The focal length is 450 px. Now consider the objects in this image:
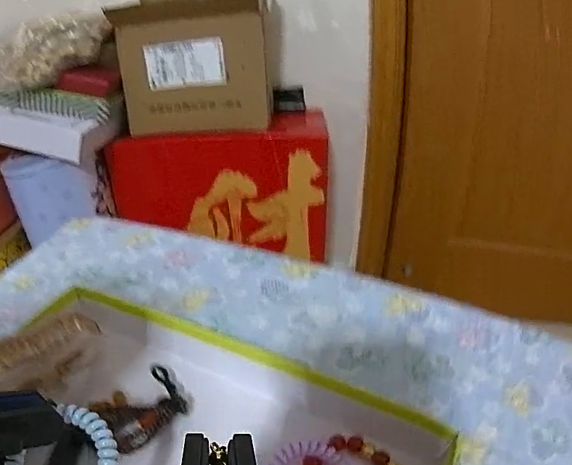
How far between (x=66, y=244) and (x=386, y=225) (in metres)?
0.727

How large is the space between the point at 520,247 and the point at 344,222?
425mm

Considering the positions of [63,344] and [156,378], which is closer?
[63,344]

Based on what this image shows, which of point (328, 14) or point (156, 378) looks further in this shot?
point (328, 14)

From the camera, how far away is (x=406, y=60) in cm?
80.1

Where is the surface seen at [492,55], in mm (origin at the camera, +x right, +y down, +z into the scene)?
(400, -356, 747)

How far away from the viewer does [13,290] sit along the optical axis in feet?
1.141

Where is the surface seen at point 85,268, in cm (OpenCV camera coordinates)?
(-17.9, 2.8, 37.4)

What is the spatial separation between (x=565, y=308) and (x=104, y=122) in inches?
45.73

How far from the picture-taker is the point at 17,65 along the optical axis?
0.603 meters

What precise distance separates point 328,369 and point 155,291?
15.4cm

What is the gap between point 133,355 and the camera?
0.281 m

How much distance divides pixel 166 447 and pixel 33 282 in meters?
0.229

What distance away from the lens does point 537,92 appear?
2.526ft

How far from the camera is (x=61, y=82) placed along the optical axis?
658mm

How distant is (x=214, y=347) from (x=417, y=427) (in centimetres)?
12.9

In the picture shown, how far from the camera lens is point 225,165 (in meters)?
0.769

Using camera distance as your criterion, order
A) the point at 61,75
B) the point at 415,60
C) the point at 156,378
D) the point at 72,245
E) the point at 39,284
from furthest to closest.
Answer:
the point at 415,60 → the point at 61,75 → the point at 72,245 → the point at 39,284 → the point at 156,378

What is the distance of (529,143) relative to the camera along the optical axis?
829 millimetres

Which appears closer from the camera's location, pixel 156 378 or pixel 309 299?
pixel 156 378

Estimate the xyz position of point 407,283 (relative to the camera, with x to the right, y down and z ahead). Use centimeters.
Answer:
(29.1, 11.0, 103.2)

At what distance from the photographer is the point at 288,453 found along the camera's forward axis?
214mm

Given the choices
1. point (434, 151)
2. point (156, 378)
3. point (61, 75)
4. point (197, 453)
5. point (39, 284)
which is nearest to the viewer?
point (197, 453)
